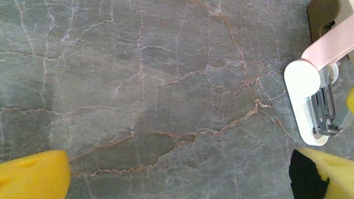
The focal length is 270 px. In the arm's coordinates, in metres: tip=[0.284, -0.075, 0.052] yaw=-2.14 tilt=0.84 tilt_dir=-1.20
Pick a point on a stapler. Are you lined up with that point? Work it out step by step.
Stapler: pixel (315, 105)
Where the gripper would land if it went straight down: (131, 151)
Error right in the image ~ 0.132 m
Error up in the image ~ 0.023 m
Image right, in the arm's axes = (cos(yaw), sin(yaw)) = (cos(-2.14), sin(-2.14)) = (-0.539, -0.842)
Image up, in the arm's axes = (-sin(yaw), cos(yaw)) = (0.842, -0.539)
Move = error right * image right + error up * image up = 0.132 * (-0.539, -0.842) + 0.023 * (0.842, -0.539) = (-0.052, -0.124) m
Goal = tip + move = (0.284, -0.075) + (-0.052, -0.124) = (0.232, -0.199) m
Distance to move = sqrt((-0.052)**2 + (-0.124)**2) = 0.134 m
Lined up (within 0.02 m)? 0.134 >= 0.02, so no
